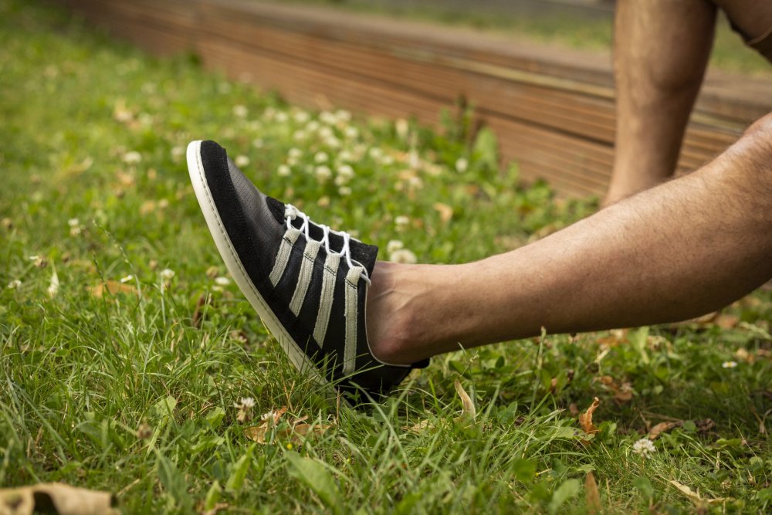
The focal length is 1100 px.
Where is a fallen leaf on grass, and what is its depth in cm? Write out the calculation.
Position in the image: (286, 432)
Edge pixels: (244, 430), (333, 425)
Size in pixels = sqrt((333 - 244)**2 + (430 - 425)**2) = 89 px
True size ~ 7.6 cm
Depth = focal length * true size / size in pixels = 1100 * 7.6 / 89 = 93.9 cm
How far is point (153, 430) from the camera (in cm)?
89.7
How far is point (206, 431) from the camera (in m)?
0.914
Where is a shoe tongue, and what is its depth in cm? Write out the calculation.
Position in the image: (336, 241)
Edge pixels: (268, 199), (374, 261)
Size in pixels = sqrt((374 - 268)**2 + (261 - 199)**2) = 123 px
True size ~ 11.2 cm
Depth = focal length * true size / size in pixels = 1100 * 11.2 / 123 = 100.2 cm
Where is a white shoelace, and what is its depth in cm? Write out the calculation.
Position in the image: (325, 238)
Edge pixels: (284, 205), (370, 282)
Size in pixels = sqrt((370 - 284)**2 + (282 - 205)**2) = 115 px
True size ~ 10.5 cm
Depth = focal length * true size / size in pixels = 1100 * 10.5 / 115 = 100.4 cm
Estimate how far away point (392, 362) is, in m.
0.984
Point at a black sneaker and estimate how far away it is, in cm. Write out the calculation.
Position in the image: (294, 276)
Edge pixels: (190, 143), (387, 391)
Size in pixels = sqrt((387 - 190)**2 + (391 - 143)**2) = 317 px
True size ~ 28.1 cm
Depth = focal length * true size / size in pixels = 1100 * 28.1 / 317 = 97.5 cm
